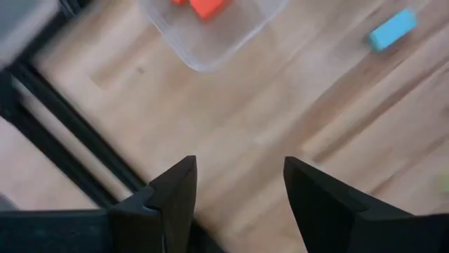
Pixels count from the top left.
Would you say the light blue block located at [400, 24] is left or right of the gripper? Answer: The answer is right.
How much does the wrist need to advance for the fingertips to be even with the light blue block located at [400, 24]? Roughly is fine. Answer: Roughly 10 in.
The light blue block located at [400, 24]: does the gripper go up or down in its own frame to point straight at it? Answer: Move up.
